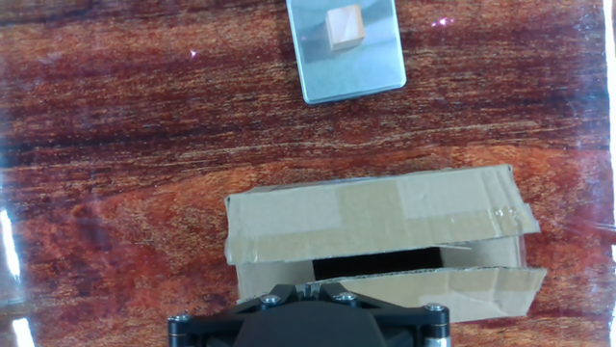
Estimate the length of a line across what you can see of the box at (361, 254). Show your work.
Physical size ≈ 21.1 cm
Endpoints: (237, 266), (523, 239)
Apparent size = √((523 - 237)² + (266 - 239)²) = 287 px
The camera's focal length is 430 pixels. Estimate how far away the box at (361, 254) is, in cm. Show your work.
Depth = focal length · physical size / apparent size = 430 · 21.1 / 287 = 31.6 cm
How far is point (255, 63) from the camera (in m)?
0.454
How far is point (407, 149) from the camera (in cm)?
46.0
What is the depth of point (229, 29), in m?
0.451
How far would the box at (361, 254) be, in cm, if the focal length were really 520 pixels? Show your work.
Depth = focal length · physical size / apparent size = 520 · 21.1 / 287 = 38.2 cm
